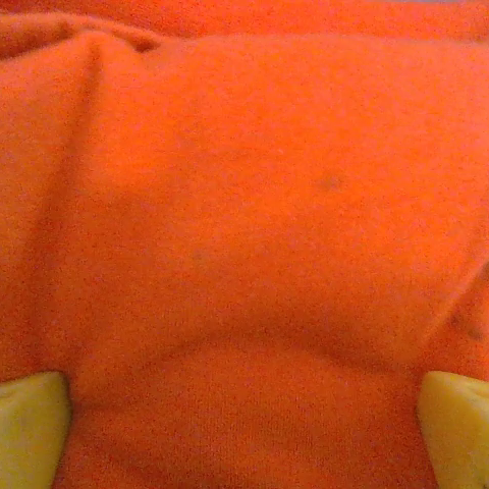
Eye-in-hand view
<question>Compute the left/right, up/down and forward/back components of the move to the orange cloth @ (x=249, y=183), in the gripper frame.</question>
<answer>Right 1 mm, then up 45 mm, then forward 16 mm</answer>
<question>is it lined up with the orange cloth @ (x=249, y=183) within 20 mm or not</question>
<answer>No</answer>
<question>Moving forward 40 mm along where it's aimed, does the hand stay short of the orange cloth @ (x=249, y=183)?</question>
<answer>No</answer>
